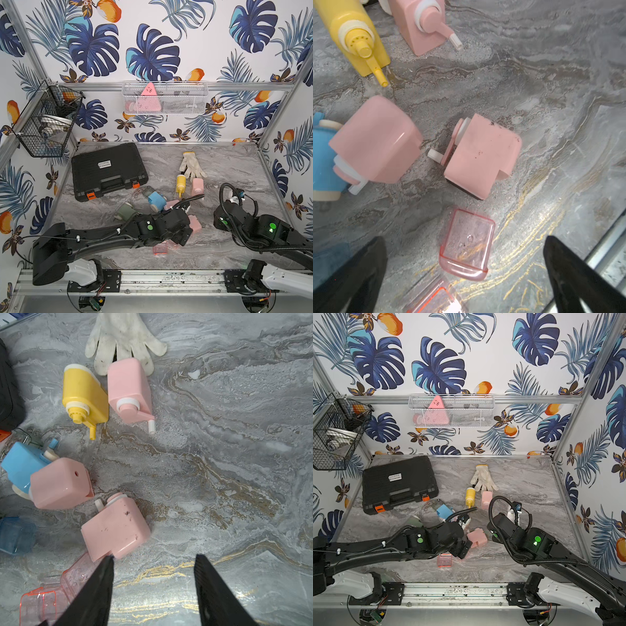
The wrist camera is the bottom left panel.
<question>In end-effector terms, how much left/right and up/down until the tool tip points at the white glove at (124, 337)?</question>
<answer>65 millimetres to the left, 145 millimetres up</answer>
<question>Determine if the end effector, advanced 200 millimetres along its pointing direction, would still be short of the white glove at (124, 337). Return a boolean.</question>
<answer>True</answer>
